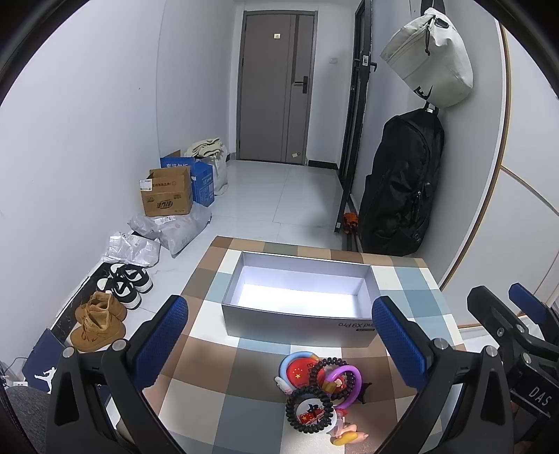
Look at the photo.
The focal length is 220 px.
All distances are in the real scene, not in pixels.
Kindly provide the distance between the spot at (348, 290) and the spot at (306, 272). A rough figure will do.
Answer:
Just about 7 centimeters.
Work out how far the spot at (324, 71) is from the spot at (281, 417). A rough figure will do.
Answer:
That's roughly 259 centimeters.
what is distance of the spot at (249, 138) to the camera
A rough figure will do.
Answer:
Depth: 232 centimeters.
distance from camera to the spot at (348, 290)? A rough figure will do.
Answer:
The spot at (348, 290) sits about 30 centimeters away.
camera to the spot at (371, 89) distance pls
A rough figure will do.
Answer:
That's 102 centimeters.
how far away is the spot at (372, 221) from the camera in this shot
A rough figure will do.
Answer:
About 58 centimeters.
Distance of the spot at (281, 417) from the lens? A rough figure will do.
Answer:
About 16 centimeters from the camera.
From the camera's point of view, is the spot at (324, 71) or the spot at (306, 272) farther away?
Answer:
the spot at (324, 71)
